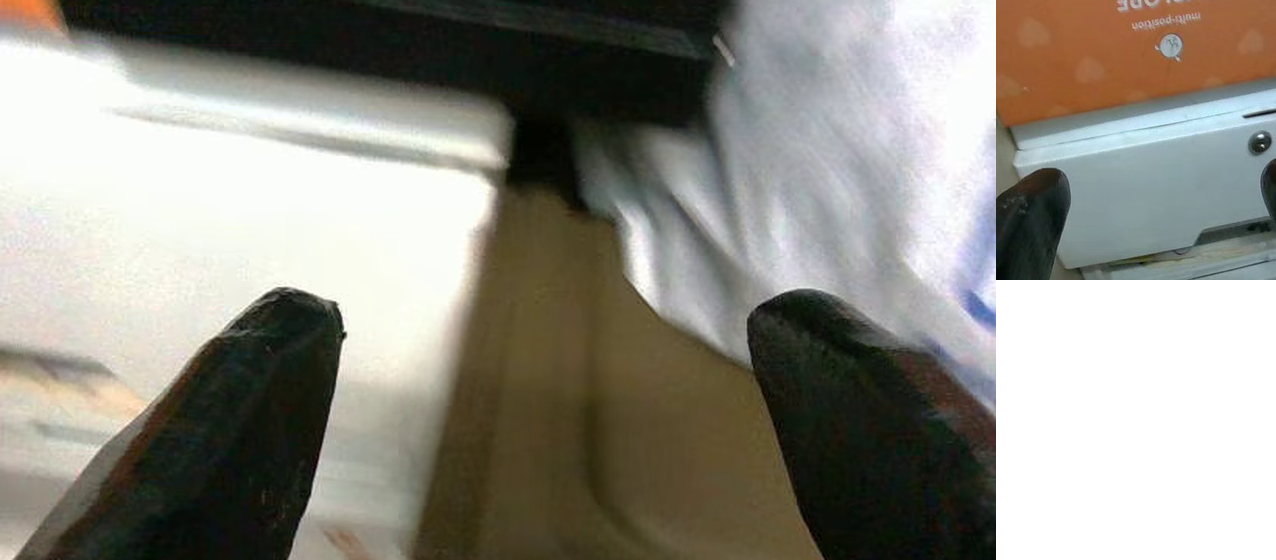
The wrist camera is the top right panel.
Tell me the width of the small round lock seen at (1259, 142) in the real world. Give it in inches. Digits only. 0.8
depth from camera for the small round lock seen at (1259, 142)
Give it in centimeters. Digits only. 26.3
